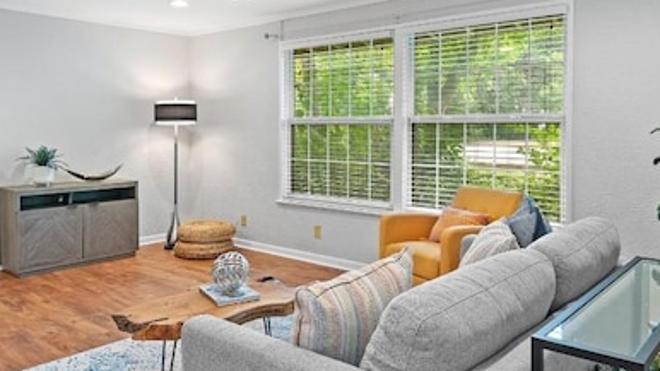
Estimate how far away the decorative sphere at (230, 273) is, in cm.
302.7
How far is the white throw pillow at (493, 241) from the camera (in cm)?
233.4
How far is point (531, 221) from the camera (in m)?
2.629
